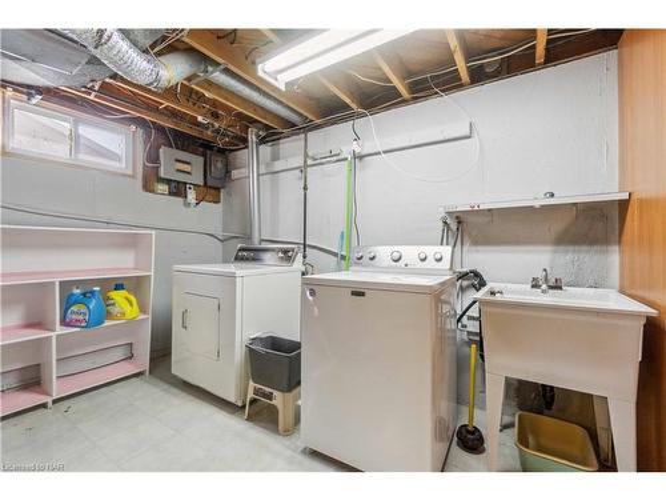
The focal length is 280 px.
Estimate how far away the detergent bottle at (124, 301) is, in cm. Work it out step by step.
Edges: (122, 282), (122, 320)
Actual size ≈ 32.2 cm
Size in the image = 320 − 282 = 38 px
Depth = focal length × actual size / size in the image = 280 × 32.2 / 38 = 237.3 cm
